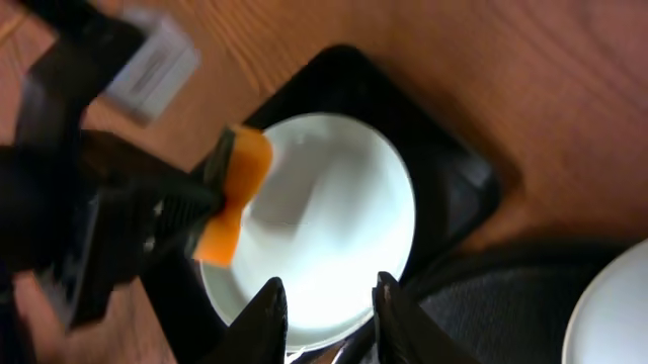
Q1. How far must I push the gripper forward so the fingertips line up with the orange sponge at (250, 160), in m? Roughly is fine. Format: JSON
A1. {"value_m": 0.13}

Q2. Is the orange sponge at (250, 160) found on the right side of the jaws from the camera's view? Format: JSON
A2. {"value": false}

